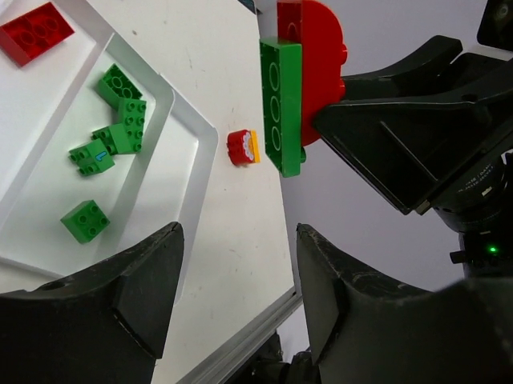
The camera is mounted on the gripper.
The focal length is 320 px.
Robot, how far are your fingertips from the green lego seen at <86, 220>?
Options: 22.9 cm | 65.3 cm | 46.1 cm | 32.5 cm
22.9 cm

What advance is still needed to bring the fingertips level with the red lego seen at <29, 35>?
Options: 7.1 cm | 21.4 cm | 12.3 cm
21.4 cm

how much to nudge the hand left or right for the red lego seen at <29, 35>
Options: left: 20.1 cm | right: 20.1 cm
left: 20.1 cm

